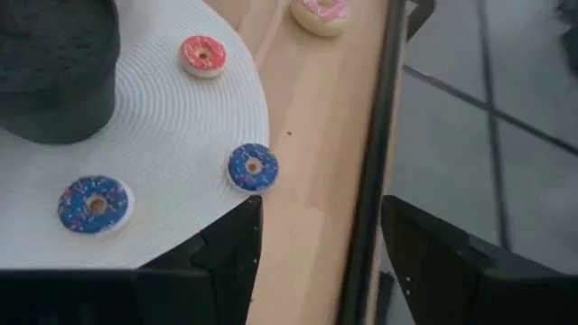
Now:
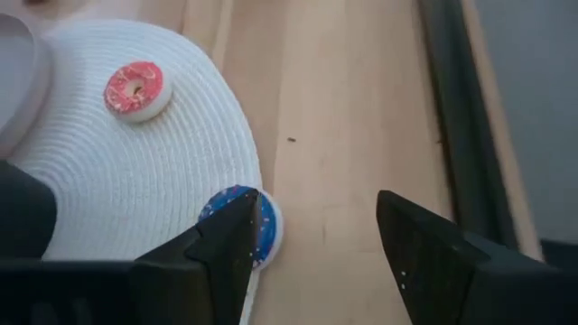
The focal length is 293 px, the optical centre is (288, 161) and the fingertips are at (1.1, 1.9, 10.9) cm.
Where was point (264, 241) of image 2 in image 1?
[269, 177]
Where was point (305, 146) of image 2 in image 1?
[295, 140]
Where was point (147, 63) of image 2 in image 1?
[218, 43]
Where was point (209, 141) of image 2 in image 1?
[241, 111]
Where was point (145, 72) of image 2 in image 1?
[216, 49]
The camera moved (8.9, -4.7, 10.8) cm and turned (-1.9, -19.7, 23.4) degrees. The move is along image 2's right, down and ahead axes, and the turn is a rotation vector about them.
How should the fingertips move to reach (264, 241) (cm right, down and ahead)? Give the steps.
In image 1: (269, 177)
Lens distortion: small
Corrected for the turn = (269, 177) rotated by (1.9, 19.7, -23.4) degrees = (375, 153)
Disparity in x = 375 − 264 = 111 px
Pixels from centre = 375 − 288 = 87 px
Depth = (focal length × move right − pixels from centre × move ahead) ÷ disparity = (293 × 8.9 − 87 × 10.8) ÷ 111 = (2607.7 − 939.6) ÷ 111 = 1668.1 ÷ 111 = 15.0 cm
Right of the camera = (x − centre x) × depth ÷ focal length = (264 − 288) × 15.0 ÷ 293 = -1.2 cm
Down from the camera = (y − centre y) × depth ÷ focal length = (241 − 161) × 15.0 ÷ 293 = 4.1 cm
Offset = (right, down, depth) − fingertips = (-1.2, 4.1, 15.0) − (1.1, 1.9, 10.9) = (-2.3, 2.2, 4.1) cm
Between the fingers? no
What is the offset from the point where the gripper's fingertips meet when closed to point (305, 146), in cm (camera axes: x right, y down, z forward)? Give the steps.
In image 1: (295, 140)
Lens distortion: small
Corrected for the turn = (295, 140) rotated by (1.9, 19.7, -23.4) degrees = (386, 106)
Disparity in x = 386 − 305 = 81 px
Pixels from centre = 386 − 288 = 98 px
Depth = (focal length × move right − pixels from centre × move ahead) ÷ disparity = (293 × 8.9 − 98 × 10.8) ÷ 81 = (2607.7 − 1058.4) ÷ 81 = 1549.3 ÷ 81 = 19.1 cm
Right of the camera = (x − centre x) × depth ÷ focal length = (305 − 288) × 19.1 ÷ 293 = 1.1 cm
Down from the camera = (y − centre y) × depth ÷ focal length = (146 − 161) × 19.1 ÷ 293 = -1.0 cm
Offset = (right, down, depth) − fingertips = (1.1, -1.0, 19.1) − (1.1, 1.9, 10.9) = (0.0, -2.9, 8.2) cm
Between the fingers? no
